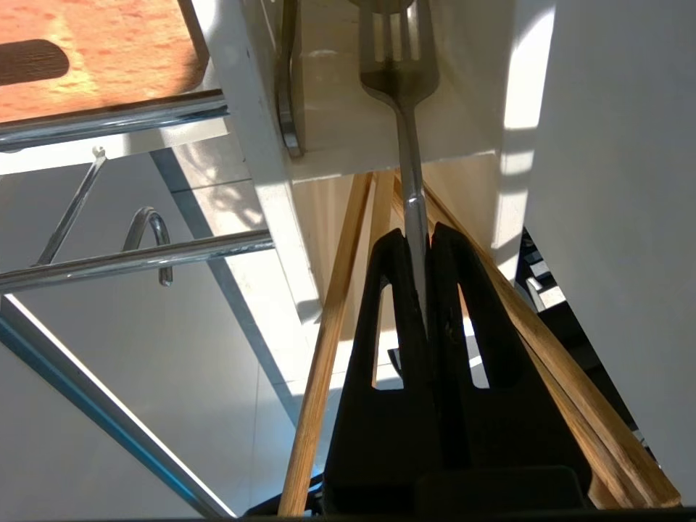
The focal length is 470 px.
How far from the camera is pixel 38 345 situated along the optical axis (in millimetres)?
411

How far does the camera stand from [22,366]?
39.1cm

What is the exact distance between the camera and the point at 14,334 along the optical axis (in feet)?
1.270

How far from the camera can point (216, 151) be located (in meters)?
0.803
